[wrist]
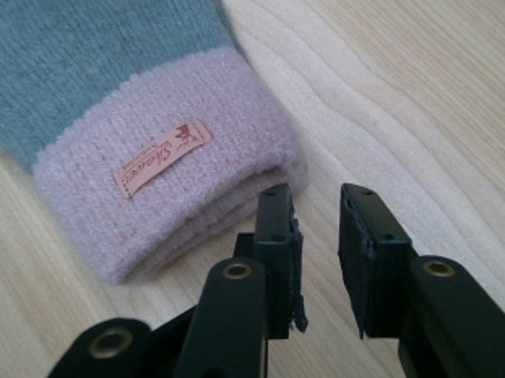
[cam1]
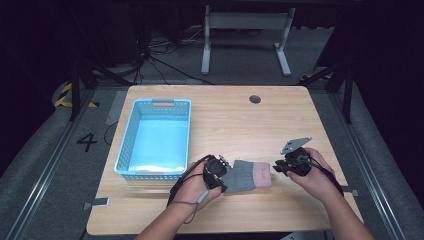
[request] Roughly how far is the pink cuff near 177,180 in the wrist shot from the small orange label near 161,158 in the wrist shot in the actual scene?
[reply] 1.0 cm
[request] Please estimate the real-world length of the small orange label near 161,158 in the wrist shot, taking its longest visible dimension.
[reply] 3.7 cm
